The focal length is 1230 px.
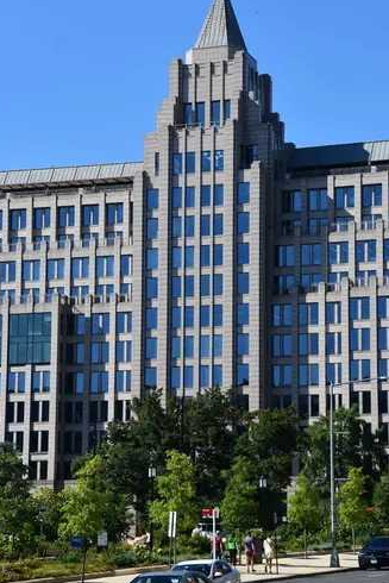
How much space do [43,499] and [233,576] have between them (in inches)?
1538

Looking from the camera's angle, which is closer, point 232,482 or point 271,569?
point 271,569

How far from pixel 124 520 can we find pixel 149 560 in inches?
521

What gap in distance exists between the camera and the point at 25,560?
49400 millimetres

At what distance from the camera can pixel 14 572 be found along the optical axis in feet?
152

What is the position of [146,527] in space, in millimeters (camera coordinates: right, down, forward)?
(-2944, 14615, 76173)

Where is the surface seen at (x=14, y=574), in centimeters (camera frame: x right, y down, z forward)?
(-670, 1055, 4593)

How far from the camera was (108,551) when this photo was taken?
58087 mm

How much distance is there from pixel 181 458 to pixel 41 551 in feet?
39.2

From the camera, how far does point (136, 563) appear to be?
5494 centimetres

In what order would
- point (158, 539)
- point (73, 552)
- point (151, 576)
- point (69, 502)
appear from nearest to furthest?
point (151, 576), point (69, 502), point (73, 552), point (158, 539)

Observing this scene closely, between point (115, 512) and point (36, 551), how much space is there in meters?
10.1

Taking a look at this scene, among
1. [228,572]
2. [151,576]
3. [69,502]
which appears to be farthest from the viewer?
[69,502]

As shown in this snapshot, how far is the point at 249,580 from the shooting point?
48076 mm

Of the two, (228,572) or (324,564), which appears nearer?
(228,572)

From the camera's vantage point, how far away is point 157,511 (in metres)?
61.3

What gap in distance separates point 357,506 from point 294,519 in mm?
10361

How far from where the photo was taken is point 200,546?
62095mm

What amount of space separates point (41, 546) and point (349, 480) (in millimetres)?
25517

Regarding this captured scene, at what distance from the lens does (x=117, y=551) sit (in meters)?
58.9

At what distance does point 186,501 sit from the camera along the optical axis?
201ft

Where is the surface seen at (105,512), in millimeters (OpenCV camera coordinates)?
(-4364, 10798, 60219)

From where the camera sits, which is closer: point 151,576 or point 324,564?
point 151,576
